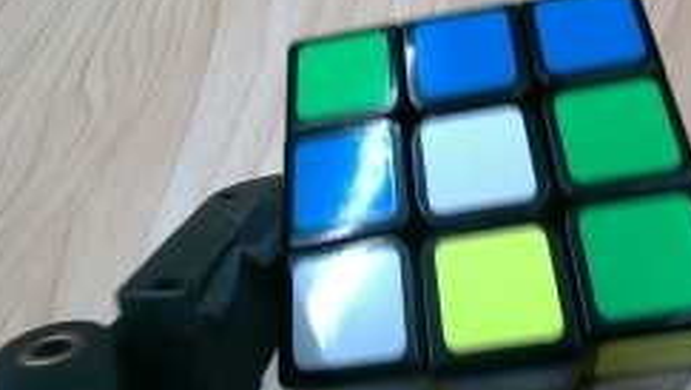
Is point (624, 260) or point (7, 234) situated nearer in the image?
point (624, 260)

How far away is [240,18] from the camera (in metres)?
0.193

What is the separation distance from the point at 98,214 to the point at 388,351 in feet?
0.392

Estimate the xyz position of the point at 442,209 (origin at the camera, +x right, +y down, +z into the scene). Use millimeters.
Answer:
(13, 2, 81)

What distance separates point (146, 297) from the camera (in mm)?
70

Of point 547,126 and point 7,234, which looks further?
point 7,234

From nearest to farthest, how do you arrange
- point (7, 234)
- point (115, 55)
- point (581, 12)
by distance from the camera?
point (581, 12) < point (7, 234) < point (115, 55)

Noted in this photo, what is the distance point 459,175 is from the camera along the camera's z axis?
0.083m

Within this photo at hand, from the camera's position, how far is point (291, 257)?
0.277 ft

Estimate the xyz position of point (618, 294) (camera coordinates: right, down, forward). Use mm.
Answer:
(32, 12, 69)

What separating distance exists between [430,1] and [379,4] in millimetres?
15

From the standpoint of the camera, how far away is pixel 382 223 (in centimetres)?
8.2

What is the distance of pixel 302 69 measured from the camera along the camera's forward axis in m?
0.098

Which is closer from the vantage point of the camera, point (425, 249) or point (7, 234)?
point (425, 249)

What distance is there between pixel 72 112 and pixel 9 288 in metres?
0.053

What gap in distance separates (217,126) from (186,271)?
105 millimetres

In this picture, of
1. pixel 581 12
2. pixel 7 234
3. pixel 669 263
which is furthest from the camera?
pixel 7 234

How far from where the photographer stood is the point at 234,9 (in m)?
0.195

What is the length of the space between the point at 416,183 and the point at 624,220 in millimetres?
28

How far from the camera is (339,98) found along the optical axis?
0.308ft

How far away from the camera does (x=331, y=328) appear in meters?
0.078

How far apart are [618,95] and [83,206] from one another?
0.461 ft

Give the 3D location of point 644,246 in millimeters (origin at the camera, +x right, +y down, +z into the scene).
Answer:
(37, 6, 71)
